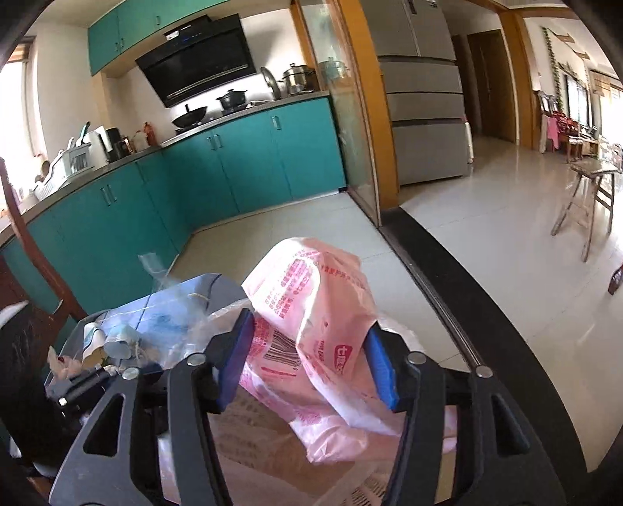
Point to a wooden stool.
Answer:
(584, 195)

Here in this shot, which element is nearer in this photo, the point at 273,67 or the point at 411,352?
the point at 411,352

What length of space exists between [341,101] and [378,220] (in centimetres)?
77.1

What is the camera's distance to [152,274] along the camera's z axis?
108.9 centimetres

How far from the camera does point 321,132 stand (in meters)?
1.543

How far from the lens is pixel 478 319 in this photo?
64.1cm

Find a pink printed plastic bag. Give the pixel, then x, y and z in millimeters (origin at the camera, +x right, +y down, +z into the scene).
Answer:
(312, 311), at (2, 24, 98)

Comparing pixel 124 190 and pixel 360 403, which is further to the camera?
pixel 124 190

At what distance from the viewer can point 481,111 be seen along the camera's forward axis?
9.498ft

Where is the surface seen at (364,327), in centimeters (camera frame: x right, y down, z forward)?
(2.5, 3.3, 10.1)

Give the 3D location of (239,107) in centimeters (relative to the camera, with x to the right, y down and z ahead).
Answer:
(-52.5, -111.2, 153.7)

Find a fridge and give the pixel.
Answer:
(424, 117)

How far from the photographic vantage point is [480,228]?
1.074 meters

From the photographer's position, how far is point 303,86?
1.566m

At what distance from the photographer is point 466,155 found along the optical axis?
1.543 metres

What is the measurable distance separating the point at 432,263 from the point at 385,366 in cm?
99.3

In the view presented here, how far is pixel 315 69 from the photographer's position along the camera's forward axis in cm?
153.6

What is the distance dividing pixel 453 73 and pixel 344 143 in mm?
1085

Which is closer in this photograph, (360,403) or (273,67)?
(360,403)

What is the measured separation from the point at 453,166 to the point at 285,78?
155.1 centimetres

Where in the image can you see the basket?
(249, 421)
